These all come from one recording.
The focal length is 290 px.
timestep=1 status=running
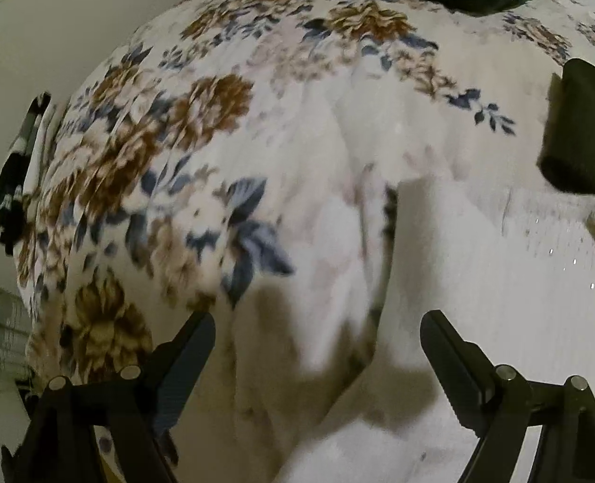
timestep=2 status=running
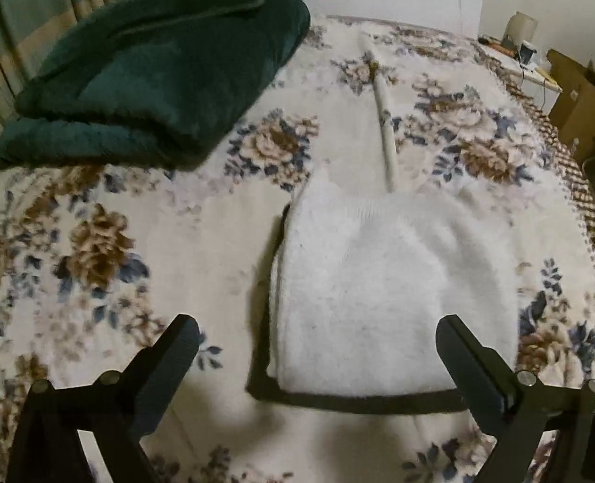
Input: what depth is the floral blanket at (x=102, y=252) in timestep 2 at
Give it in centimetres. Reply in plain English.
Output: It's roughly 41.0 cm from the lens.
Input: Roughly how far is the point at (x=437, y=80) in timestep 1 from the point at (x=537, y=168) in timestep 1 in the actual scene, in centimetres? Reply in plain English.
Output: roughly 17.0 cm
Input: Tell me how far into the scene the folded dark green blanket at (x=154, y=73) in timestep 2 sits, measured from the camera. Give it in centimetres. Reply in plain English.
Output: Its depth is about 43.8 cm.
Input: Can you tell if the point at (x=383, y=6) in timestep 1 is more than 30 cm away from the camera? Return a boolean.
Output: True
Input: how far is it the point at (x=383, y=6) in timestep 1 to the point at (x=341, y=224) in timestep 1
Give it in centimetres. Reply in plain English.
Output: Straight line: 50.1 cm.
